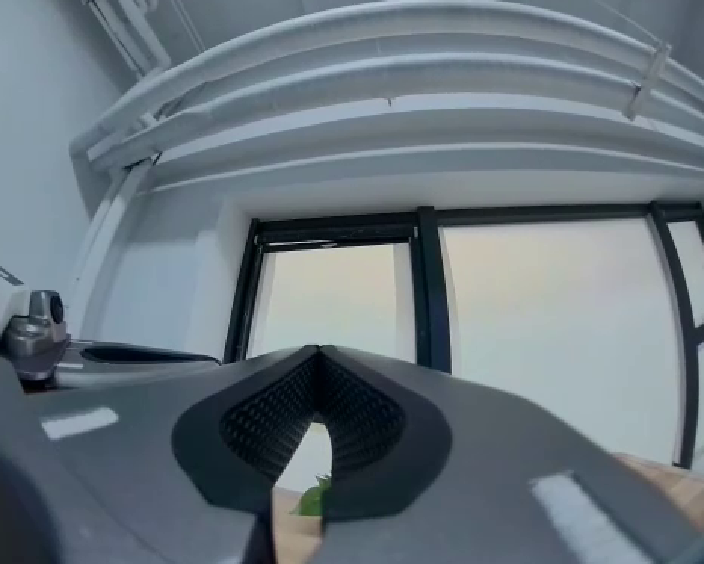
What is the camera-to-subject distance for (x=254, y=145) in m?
0.893

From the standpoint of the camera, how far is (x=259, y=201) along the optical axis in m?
0.982

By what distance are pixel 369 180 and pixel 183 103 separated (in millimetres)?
1767

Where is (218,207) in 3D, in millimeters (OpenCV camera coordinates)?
(-607, -321, 893)

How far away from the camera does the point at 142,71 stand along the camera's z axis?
741 millimetres

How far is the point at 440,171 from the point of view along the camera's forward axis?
0.775 meters

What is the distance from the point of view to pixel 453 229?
41.18 inches

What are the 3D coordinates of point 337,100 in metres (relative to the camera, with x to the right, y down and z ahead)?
(-0.038, -0.630, 0.645)

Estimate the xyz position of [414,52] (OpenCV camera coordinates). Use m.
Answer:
(0.418, -1.316, 0.926)

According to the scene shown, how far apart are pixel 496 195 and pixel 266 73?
5.212 ft

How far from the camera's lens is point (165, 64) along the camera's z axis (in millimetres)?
769

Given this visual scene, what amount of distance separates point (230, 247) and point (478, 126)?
1240 mm

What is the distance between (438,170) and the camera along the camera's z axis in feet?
2.553

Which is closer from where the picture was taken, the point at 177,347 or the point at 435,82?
the point at 435,82

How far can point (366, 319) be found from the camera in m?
0.988

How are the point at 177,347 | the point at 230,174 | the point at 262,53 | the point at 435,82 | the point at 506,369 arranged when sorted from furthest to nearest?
the point at 230,174 > the point at 506,369 > the point at 177,347 > the point at 435,82 > the point at 262,53

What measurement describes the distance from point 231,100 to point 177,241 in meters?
0.678

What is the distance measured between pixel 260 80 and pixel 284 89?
32.54 inches

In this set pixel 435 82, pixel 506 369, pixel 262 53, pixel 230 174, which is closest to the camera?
pixel 262 53

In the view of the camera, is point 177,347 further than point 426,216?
No

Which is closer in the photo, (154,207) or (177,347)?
(177,347)

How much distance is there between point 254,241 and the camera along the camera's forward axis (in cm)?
110.7

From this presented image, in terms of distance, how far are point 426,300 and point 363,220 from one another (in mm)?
474
